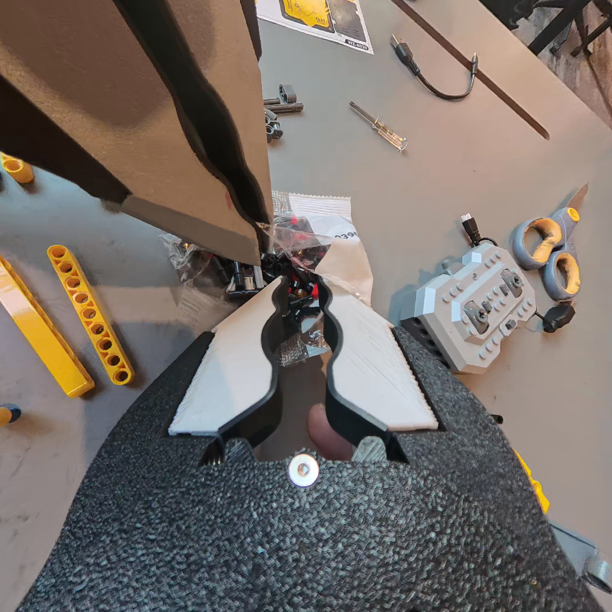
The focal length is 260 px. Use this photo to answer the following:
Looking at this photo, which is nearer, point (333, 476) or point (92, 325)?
point (333, 476)

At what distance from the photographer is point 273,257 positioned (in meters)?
0.139

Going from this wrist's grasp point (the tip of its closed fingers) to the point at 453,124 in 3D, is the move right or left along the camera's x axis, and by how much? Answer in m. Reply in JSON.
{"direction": "right", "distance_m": 0.156}

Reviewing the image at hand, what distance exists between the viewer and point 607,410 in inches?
9.38

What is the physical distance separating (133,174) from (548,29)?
213.3 centimetres

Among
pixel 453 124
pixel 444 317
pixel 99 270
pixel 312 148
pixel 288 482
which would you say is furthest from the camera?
pixel 453 124

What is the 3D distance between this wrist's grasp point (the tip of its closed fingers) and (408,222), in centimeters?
11.7

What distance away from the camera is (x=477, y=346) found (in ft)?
0.518

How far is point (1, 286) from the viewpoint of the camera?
0.356 ft

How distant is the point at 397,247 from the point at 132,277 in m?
0.178

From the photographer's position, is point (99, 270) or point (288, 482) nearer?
point (288, 482)

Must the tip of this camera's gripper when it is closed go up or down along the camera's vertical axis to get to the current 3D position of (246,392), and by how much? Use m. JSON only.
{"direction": "down", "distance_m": 0.038}

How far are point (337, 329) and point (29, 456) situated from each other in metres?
0.134

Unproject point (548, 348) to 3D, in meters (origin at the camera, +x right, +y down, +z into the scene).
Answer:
(0.219, 0.038, 0.232)

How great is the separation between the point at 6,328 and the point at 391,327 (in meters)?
0.163

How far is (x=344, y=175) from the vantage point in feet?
0.659

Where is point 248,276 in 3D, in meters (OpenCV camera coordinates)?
(-0.031, -0.016, 0.139)

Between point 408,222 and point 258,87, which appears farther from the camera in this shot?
point 408,222

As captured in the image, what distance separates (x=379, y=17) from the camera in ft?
0.898

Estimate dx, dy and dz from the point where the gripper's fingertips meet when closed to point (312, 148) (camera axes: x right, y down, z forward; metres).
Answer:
(0.005, -0.107, 0.044)

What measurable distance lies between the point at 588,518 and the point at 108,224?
0.386 m

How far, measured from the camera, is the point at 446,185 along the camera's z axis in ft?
0.791

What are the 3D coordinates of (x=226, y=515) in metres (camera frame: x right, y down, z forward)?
(-0.014, 0.037, 0.045)

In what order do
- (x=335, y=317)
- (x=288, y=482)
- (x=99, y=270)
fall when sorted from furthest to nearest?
(x=99, y=270) > (x=335, y=317) > (x=288, y=482)

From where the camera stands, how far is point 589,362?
0.810ft

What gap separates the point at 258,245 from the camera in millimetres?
102

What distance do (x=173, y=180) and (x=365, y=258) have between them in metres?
0.096
